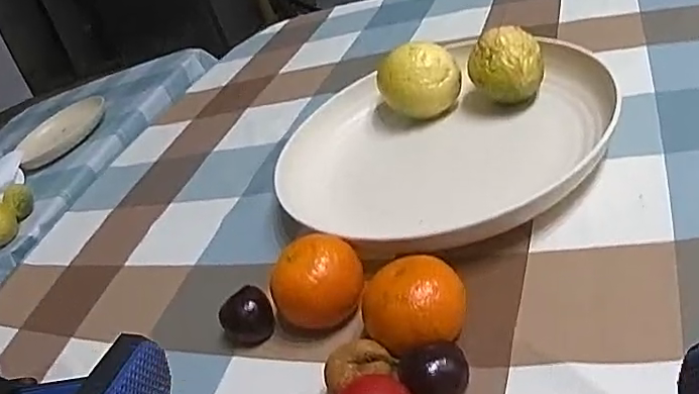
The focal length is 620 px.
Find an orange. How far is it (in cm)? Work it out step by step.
Position in the image: (415, 302)
Edge pixels: (363, 315), (465, 290)
Size in the image = √((465 − 363)² + (315 − 290)²) = 105 px
True size ≈ 4.1 cm
Distance = focal length × true size ÷ size in the image = 620 × 4.1 ÷ 105 = 24.2 cm
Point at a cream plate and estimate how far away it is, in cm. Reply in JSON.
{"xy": [375, 179], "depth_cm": 35.7}
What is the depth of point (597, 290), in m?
0.24
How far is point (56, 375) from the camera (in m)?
0.29
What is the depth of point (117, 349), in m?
0.10
